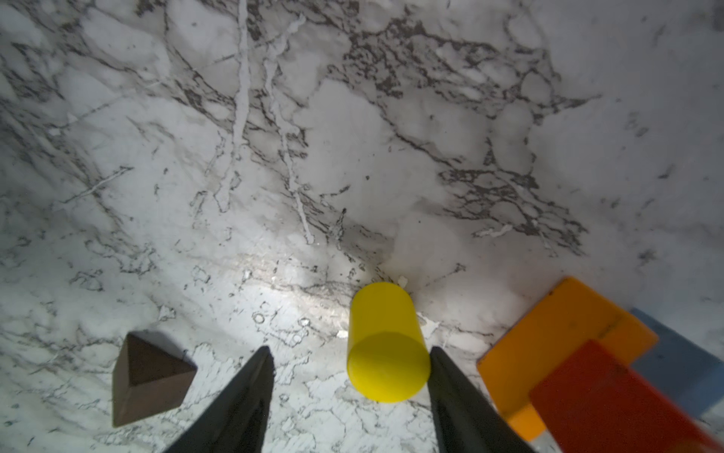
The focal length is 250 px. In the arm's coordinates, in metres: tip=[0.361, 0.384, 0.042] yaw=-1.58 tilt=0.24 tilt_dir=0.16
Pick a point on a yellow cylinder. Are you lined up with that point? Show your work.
Yellow cylinder: at (385, 353)
Where the gripper would land: (349, 363)
Error right in the image ≈ 0.012 m
Error up in the image ≈ 0.010 m
Image right, in the arm's axes = (cos(yaw), sin(yaw)) = (cos(-1.58), sin(-1.58)) = (-0.009, -1.000)
Image up, in the arm's axes = (-sin(yaw), cos(yaw)) = (1.000, -0.009)
Move = error right · image right + error up · image up = 0.012 · (-0.009, -1.000) + 0.010 · (1.000, -0.009) = (0.010, -0.012) m
New position = tip + move = (0.361, 0.384) + (0.010, -0.012) = (0.371, 0.372) m
Length of the move = √(0.010² + (-0.012)²) = 0.016 m
Lined up (within 0.02 m)? 0.016 < 0.02, so yes
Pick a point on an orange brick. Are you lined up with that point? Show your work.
Orange brick: at (556, 337)
Where the gripper would land: (349, 363)
Error right in the image ≈ 0.079 m
Error up in the image ≈ 0.007 m
Image right, in the arm's axes = (cos(yaw), sin(yaw)) = (cos(-1.58), sin(-1.58)) = (-0.009, -1.000)
Image up, in the arm's axes = (-sin(yaw), cos(yaw)) = (1.000, -0.009)
Move = error right · image right + error up · image up = 0.079 · (-0.009, -1.000) + 0.007 · (1.000, -0.009) = (0.006, -0.079) m
New position = tip + move = (0.361, 0.384) + (0.006, -0.079) = (0.367, 0.305) m
Length of the move = √(0.006² + (-0.079)²) = 0.079 m
Lined up (within 0.02 m)? 0.079 ≥ 0.02, so no
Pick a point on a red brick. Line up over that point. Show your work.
Red brick: at (611, 395)
Where the gripper would land: (349, 363)
Error right in the image ≈ 0.074 m
Error up in the image ≈ 0.010 m (measured parallel to the ground, though from here the point appears below the landing spot)
Image right, in the arm's axes = (cos(yaw), sin(yaw)) = (cos(-1.58), sin(-1.58)) = (-0.009, -1.000)
Image up, in the arm's axes = (-sin(yaw), cos(yaw)) = (1.000, -0.009)
Move = error right · image right + error up · image up = 0.074 · (-0.009, -1.000) + 0.010 · (1.000, -0.009) = (0.009, -0.074) m
New position = tip + move = (0.361, 0.384) + (0.009, -0.074) = (0.370, 0.310) m
Length of the move = √(0.009² + (-0.074)²) = 0.075 m
Lined up before moving (within 0.02 m)? 0.075 ≥ 0.02, so no
